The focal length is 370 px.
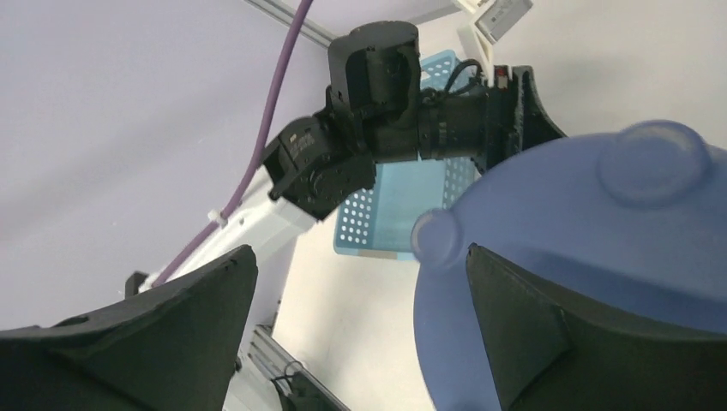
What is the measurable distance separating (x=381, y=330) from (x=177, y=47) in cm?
65.6

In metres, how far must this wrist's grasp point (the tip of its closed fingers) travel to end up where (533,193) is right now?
0.101

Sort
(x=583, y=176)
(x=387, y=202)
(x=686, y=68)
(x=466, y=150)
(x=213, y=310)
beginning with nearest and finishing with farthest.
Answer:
(x=213, y=310) → (x=583, y=176) → (x=466, y=150) → (x=686, y=68) → (x=387, y=202)

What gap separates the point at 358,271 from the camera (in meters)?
0.680

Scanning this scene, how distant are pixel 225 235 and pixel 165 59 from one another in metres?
0.544

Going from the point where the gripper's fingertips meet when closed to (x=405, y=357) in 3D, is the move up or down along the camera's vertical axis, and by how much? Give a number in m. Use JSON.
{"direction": "down", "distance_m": 0.207}

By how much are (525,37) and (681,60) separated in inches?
7.71

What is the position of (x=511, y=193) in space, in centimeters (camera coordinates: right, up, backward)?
(8.0, 0.8, -20.0)

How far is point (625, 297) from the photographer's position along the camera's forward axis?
0.151 m

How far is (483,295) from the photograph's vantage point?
131 millimetres

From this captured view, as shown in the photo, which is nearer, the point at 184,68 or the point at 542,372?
the point at 542,372

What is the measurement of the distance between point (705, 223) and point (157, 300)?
187mm

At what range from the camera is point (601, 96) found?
42.9 centimetres

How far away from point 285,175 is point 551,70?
15.26 inches

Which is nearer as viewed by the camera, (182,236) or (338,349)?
(338,349)

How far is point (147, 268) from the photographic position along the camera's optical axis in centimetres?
74.9

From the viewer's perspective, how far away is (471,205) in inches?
8.53

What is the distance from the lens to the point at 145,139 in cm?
70.7

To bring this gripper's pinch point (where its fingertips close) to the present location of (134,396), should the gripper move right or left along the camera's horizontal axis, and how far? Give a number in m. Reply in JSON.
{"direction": "left", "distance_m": 0.043}

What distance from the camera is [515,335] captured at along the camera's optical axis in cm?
10.2

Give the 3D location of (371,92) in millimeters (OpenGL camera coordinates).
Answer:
(6, 91, -288)

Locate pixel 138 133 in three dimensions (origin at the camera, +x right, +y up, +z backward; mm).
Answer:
(-430, 145, -699)

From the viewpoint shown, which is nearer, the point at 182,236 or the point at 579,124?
the point at 579,124

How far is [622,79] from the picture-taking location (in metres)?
0.416

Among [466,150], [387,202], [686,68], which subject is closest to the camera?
[466,150]

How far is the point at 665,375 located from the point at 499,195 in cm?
15.8

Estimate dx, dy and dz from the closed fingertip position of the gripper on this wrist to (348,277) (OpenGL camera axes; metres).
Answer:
(-0.028, -0.112, -0.549)
